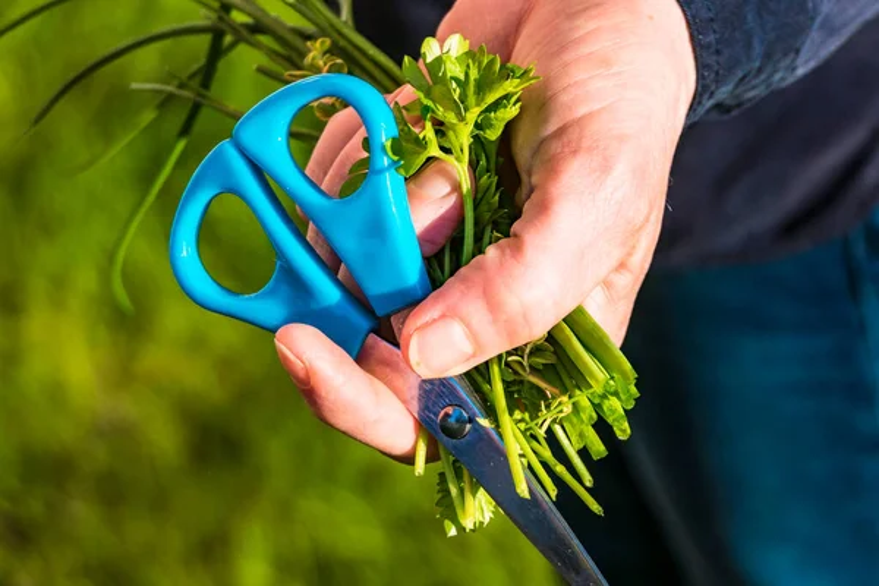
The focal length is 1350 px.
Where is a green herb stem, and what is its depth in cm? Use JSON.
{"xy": [507, 427], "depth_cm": 37.1}
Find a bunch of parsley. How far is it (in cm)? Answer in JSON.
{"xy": [529, 369], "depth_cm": 39.0}
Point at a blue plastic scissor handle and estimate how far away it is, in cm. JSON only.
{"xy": [340, 223], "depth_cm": 36.6}
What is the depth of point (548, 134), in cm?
37.6
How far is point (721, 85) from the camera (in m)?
0.43
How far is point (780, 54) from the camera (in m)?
0.43
